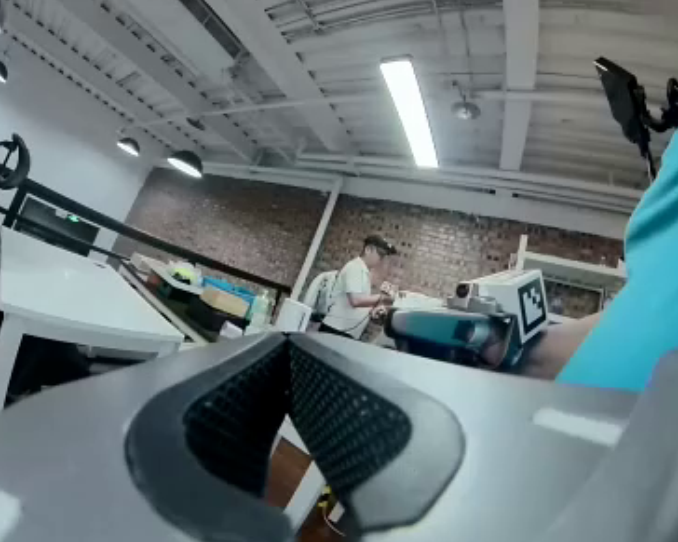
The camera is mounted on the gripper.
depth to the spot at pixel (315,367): 4.0 inches
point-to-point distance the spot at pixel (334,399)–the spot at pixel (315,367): 0.5 inches
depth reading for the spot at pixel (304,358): 4.2 inches
